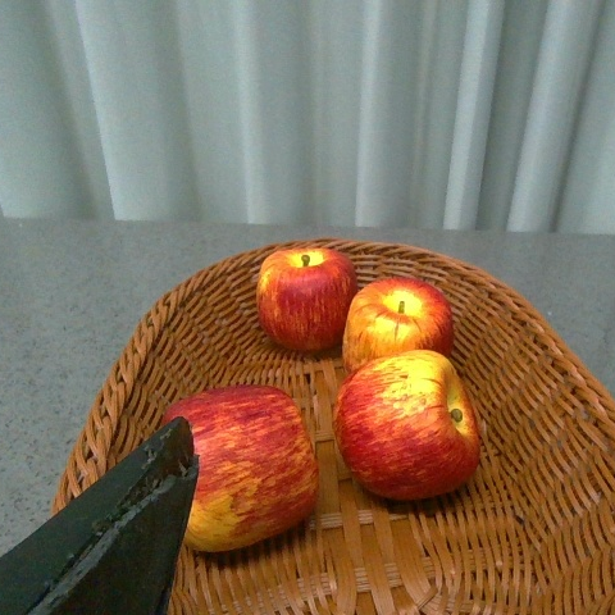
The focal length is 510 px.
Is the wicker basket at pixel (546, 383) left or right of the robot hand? right
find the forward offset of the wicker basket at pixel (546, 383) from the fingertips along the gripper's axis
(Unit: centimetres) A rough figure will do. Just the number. 14
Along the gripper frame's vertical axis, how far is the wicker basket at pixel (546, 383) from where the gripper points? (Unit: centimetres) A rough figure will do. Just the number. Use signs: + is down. 10
